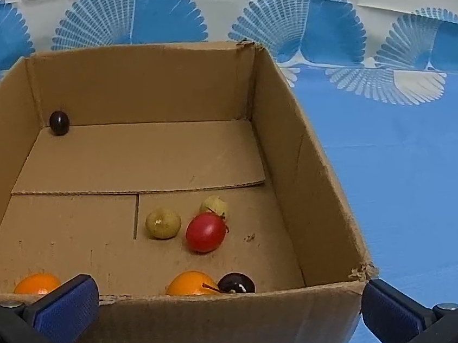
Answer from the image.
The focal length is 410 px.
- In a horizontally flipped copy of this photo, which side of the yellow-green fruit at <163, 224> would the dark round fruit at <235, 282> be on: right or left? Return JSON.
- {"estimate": "left"}
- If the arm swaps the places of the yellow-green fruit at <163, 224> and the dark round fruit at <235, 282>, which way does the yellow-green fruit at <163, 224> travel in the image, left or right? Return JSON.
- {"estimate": "right"}
